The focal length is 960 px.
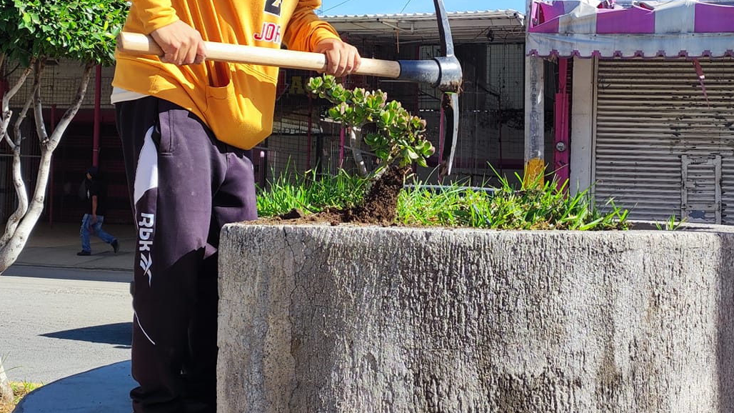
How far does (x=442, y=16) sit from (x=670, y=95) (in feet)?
36.6

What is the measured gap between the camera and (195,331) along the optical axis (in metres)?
2.51

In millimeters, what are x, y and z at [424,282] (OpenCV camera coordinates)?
(124, 162, 2083)

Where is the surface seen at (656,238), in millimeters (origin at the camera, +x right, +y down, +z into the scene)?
(653, 70, 2180)

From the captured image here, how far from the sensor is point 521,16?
45.0ft

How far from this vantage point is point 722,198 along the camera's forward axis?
13.3 meters

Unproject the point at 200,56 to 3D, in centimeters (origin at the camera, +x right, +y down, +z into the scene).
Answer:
(-41, -37, 237)

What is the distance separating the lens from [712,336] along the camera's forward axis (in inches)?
89.7

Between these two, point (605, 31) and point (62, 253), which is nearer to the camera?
point (605, 31)

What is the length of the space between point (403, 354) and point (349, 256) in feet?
0.78

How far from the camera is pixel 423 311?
2.09m

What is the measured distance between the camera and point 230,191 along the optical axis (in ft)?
8.84

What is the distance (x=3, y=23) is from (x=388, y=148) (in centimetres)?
243

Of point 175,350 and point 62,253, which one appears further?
point 62,253

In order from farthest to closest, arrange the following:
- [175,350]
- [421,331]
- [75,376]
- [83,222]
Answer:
[83,222] > [75,376] > [175,350] > [421,331]

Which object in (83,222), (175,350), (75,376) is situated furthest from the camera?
(83,222)

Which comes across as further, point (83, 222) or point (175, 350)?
point (83, 222)

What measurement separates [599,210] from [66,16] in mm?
2840

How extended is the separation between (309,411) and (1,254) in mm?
3559

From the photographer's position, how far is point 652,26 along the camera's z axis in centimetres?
1182

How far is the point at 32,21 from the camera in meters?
4.35

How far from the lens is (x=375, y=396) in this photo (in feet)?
6.93

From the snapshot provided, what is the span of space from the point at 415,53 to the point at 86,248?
21.2 feet
